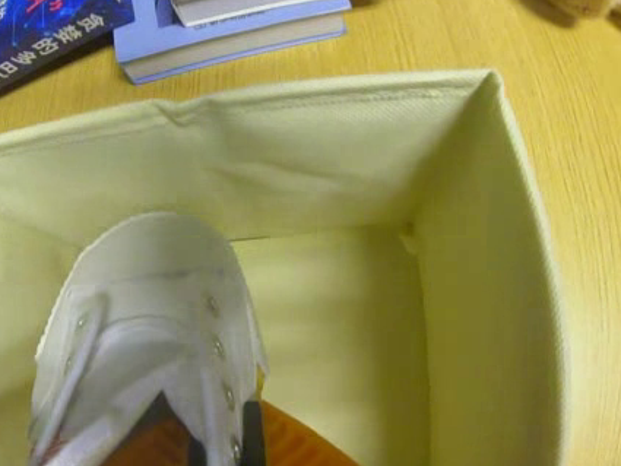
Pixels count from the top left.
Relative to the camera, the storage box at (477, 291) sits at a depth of 6.9 in.
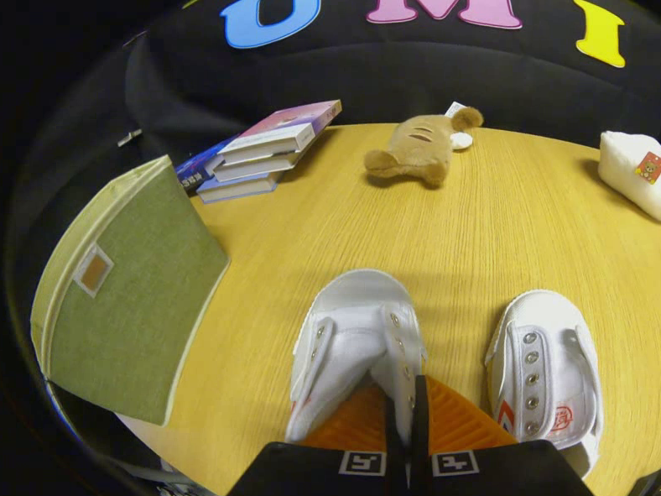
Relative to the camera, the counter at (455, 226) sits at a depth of 11.5 in.
